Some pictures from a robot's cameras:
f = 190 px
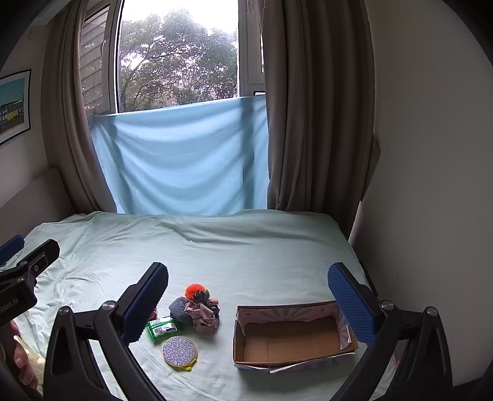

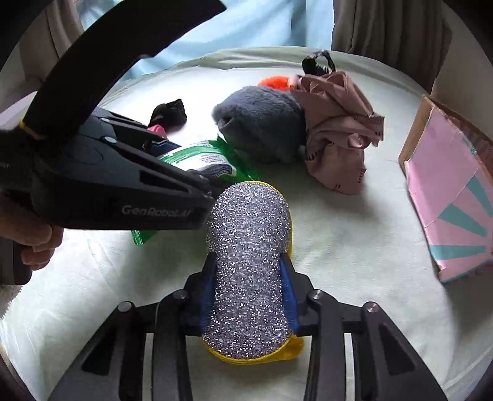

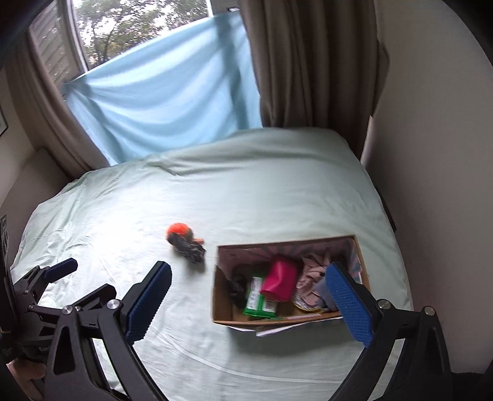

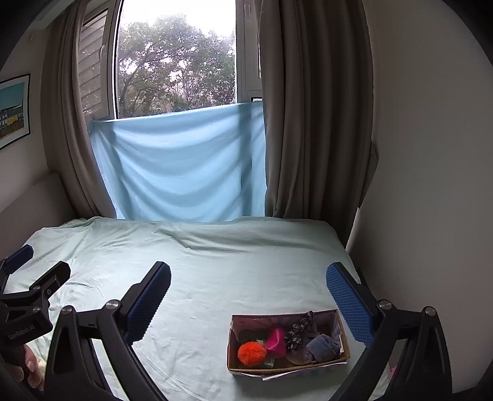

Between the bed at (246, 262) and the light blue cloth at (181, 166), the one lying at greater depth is the light blue cloth.
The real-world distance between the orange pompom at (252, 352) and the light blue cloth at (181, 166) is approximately 1.058 m.
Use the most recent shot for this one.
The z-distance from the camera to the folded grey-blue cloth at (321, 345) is 0.377 m.
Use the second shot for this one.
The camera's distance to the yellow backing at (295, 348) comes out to 0.086 m.
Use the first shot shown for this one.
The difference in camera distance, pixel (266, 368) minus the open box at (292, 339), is -0.124 m.
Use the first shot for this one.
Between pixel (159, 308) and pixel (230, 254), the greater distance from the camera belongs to pixel (230, 254).
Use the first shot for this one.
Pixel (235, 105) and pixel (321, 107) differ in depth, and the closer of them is pixel (321, 107).
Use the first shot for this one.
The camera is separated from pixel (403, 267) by 0.556 m.
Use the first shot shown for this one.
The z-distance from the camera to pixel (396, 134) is 0.586 m.
